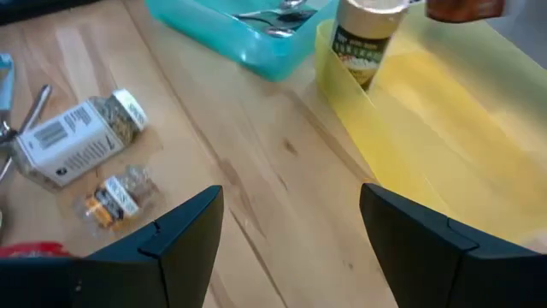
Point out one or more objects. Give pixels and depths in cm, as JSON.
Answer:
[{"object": "spice jar", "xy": [363, 38], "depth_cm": 24.9}]

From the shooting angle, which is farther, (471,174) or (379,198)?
(471,174)

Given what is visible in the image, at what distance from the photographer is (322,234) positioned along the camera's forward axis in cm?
24.1

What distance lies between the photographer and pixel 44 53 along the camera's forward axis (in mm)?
354

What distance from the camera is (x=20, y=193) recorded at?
25.2 cm

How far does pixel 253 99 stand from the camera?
1.056 feet

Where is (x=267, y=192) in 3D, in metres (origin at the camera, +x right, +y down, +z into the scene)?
(-0.004, 0.037, 0.261)

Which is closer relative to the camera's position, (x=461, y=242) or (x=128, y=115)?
(x=461, y=242)

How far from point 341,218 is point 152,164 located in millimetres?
187

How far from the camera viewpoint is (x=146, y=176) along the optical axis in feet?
0.755

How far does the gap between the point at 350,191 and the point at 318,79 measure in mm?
140

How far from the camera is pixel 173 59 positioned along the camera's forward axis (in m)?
0.355

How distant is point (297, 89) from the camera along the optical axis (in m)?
0.333

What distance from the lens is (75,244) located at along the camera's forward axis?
231 mm

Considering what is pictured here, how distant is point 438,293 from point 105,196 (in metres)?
0.221

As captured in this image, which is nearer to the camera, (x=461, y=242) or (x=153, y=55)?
(x=461, y=242)

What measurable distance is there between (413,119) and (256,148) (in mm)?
180

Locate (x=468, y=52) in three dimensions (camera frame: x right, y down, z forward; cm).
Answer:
(24.1, -12.2, 33.8)
